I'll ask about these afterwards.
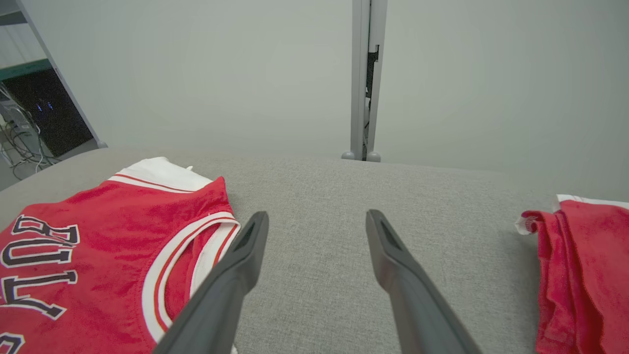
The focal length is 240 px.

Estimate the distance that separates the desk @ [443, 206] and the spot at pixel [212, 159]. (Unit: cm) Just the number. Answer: 37.8
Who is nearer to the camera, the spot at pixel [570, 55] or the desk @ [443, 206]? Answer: desk @ [443, 206]
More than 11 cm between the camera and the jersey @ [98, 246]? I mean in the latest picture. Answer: yes
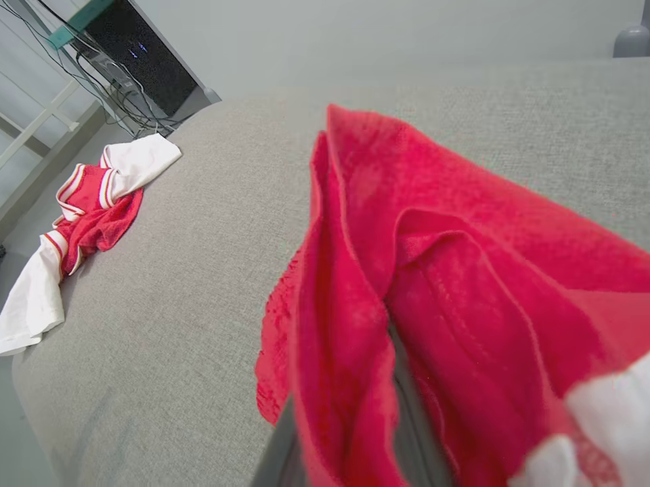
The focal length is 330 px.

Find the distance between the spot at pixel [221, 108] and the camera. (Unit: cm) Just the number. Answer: 53.7
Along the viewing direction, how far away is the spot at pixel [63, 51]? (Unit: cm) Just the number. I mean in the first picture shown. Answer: 73.1
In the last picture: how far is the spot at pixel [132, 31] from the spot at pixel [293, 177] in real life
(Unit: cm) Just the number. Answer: 173.0
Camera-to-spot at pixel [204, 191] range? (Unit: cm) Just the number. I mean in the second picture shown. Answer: 37.2
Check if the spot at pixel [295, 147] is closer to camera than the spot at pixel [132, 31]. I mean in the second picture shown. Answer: yes
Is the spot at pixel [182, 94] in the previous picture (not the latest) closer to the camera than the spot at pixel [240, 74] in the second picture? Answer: yes
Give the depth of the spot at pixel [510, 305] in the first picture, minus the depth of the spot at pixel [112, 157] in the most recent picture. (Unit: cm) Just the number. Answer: -32.0
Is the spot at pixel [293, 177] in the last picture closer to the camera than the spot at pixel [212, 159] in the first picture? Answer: yes
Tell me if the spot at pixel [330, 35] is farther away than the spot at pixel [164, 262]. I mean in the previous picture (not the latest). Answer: yes
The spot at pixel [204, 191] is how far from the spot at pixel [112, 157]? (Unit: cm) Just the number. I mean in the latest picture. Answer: 22.6
